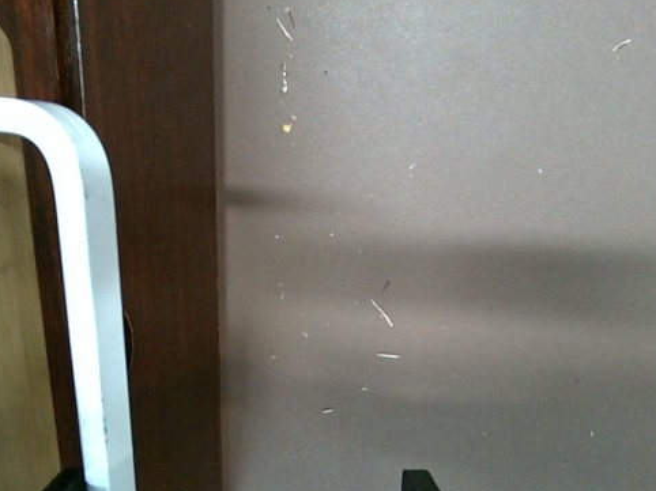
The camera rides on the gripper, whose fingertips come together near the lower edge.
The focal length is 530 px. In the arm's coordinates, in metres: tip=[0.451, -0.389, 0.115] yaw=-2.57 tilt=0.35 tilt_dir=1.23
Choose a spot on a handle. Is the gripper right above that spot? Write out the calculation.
Handle: at (67, 142)
Spot straight below the gripper: (324, 333)
Error right in the picture ≈ -0.026 m
Error up in the picture ≈ 0.104 m
Picture right, in the arm's axes = (cos(yaw), sin(yaw)) = (cos(-2.57), sin(-2.57)) = (-0.841, -0.541)
Picture up, in the arm's axes = (-sin(yaw), cos(yaw)) = (0.541, -0.841)
Move = error right · picture right + error up · picture up = -0.026 · (-0.841, -0.541) + 0.104 · (0.541, -0.841) = (0.078, -0.073) m
New position = tip + move = (0.451, -0.389) + (0.078, -0.073) = (0.529, -0.462) m
Distance to move = √(0.078² + (-0.073)²) = 0.107 m
Lined up (within 0.02 m)? 0.107 ≥ 0.02, so no
